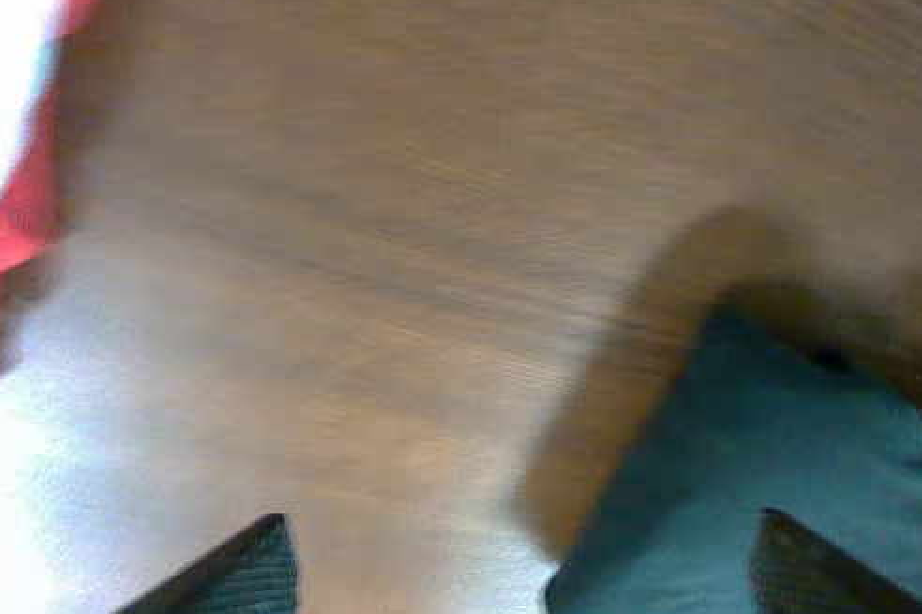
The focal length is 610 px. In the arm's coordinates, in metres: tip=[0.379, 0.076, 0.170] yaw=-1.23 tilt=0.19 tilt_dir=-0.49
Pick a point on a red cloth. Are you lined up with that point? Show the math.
Red cloth: at (10, 235)
Going straight down, the gripper lands at: (465, 272)
Error right in the picture ≈ -0.165 m
Error up in the picture ≈ 0.023 m
Picture right, in the arm's axes = (cos(yaw), sin(yaw)) = (cos(-1.23), sin(-1.23)) = (0.334, -0.942)
Picture up, in the arm's axes = (-sin(yaw), cos(yaw)) = (0.942, 0.334)
Move = error right * picture right + error up * picture up = -0.165 * (0.334, -0.942) + 0.023 * (0.942, 0.334) = (-0.033, 0.163) m
New position = tip + move = (0.379, 0.076) + (-0.033, 0.163) = (0.346, 0.239) m
Length of the move = sqrt((-0.033)^2 + 0.163^2) = 0.166 m
Lined up (within 0.02 m)? 0.166 >= 0.02, so no
